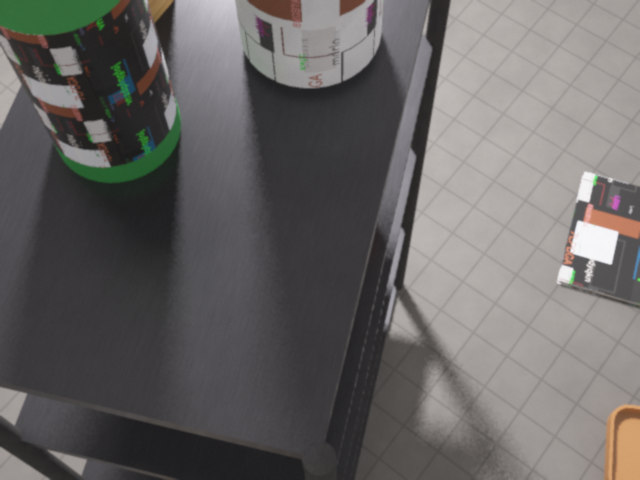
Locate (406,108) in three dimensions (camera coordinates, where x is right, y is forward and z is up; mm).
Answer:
(62, 632, 94)

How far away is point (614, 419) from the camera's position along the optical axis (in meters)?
1.006

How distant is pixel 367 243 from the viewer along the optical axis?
16.36 inches

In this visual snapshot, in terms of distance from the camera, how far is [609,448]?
3.210 feet

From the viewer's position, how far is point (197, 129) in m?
0.445

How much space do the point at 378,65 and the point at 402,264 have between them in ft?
1.872

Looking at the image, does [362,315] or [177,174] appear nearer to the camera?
[177,174]

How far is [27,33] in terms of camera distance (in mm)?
332

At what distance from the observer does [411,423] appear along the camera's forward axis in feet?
3.320

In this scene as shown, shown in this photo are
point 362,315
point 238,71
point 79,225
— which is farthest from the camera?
point 362,315

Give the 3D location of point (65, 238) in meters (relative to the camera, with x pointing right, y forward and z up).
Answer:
(-0.120, 0.420, 0.001)

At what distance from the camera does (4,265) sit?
0.414 meters

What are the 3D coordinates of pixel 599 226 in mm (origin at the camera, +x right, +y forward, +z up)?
(348, 1105, 17)

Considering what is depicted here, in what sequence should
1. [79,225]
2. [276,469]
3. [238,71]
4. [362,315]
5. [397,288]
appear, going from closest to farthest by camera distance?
[79,225]
[238,71]
[276,469]
[362,315]
[397,288]

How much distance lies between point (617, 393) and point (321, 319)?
72.5cm

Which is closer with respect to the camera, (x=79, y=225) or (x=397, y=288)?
(x=79, y=225)

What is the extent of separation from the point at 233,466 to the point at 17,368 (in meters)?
0.174

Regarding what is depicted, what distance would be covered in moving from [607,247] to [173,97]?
794mm

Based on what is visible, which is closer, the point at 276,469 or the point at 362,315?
the point at 276,469

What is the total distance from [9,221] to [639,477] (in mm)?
794

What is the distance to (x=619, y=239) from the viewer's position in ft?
3.598

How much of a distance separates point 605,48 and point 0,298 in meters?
1.035

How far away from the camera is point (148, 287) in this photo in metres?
0.408
